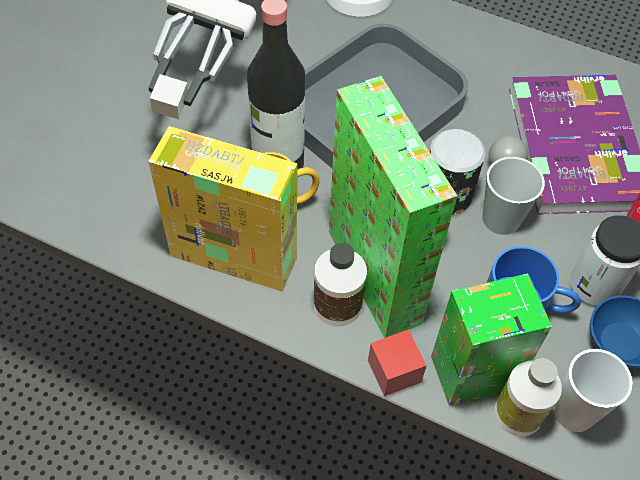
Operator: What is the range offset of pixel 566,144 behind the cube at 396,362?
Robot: It's 22 cm farther away.
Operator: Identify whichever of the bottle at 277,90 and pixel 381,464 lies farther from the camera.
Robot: Pixel 381,464 is deeper.
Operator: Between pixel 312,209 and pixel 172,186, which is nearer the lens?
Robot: I'd say pixel 172,186.
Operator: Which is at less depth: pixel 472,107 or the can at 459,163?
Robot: The can at 459,163.
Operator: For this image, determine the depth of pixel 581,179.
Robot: It's about 123 cm away.
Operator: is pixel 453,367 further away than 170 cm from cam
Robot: no
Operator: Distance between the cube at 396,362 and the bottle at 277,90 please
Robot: Straight line: 37 cm.
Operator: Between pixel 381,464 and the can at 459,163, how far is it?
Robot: About 74 cm.
